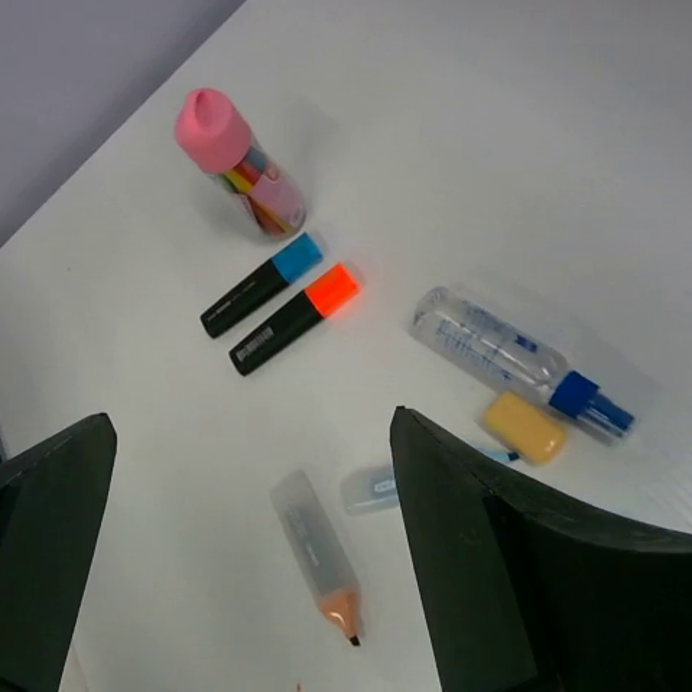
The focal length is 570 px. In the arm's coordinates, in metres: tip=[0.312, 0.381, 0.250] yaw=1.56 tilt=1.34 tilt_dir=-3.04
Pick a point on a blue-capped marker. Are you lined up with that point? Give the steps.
Blue-capped marker: at (302, 254)
Where the gripper would land if lowered straight down: (429, 527)
Gap right in the picture ≈ -0.062 m
Gap up in the picture ≈ 0.195 m
Picture right, in the arm's axes = (cos(yaw), sin(yaw)) = (cos(1.56), sin(1.56)) = (0.011, 1.000)
Picture up, in the arm's axes = (-sin(yaw), cos(yaw)) = (-1.000, 0.011)
Move = gap right × picture right + gap up × picture up = -0.062 × (0.011, 1.000) + 0.195 × (-1.000, 0.011) = (-0.196, -0.060) m
Goal = tip + move = (0.312, 0.381) + (-0.196, -0.060) = (0.116, 0.321) m
Length of the move = √((-0.196)² + (-0.060)²) = 0.205 m
Lined up (within 0.02 m)? 0.205 ≥ 0.02, so no
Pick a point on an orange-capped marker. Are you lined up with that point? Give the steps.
Orange-capped marker: at (331, 291)
Where the gripper would land if lowered straight down: (429, 527)
Gap right in the picture ≈ -0.043 m
Gap up in the picture ≈ 0.159 m
Picture right, in the arm's axes = (cos(yaw), sin(yaw)) = (cos(1.56), sin(1.56)) = (0.011, 1.000)
Picture up, in the arm's axes = (-sin(yaw), cos(yaw)) = (-1.000, 0.011)
Move = gap right × picture right + gap up × picture up = -0.043 × (0.011, 1.000) + 0.159 × (-1.000, 0.011) = (-0.159, -0.041) m
Goal = tip + move = (0.312, 0.381) + (-0.159, -0.041) = (0.153, 0.340) m
Length of the move = √((-0.159)² + (-0.041)²) = 0.164 m
Lined up (within 0.02 m)? 0.164 ≥ 0.02, so no
